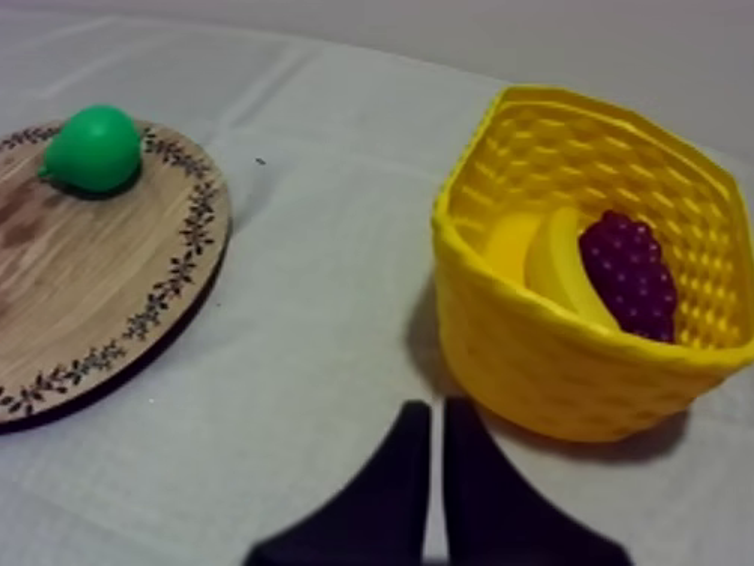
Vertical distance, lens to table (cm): 26.7
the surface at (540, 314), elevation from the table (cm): 10.0
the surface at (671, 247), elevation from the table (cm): 3.8
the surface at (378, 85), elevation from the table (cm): 0.0
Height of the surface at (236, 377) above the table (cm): 0.0
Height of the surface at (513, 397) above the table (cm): 3.4
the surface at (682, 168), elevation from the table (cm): 8.7
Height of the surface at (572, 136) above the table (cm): 7.6
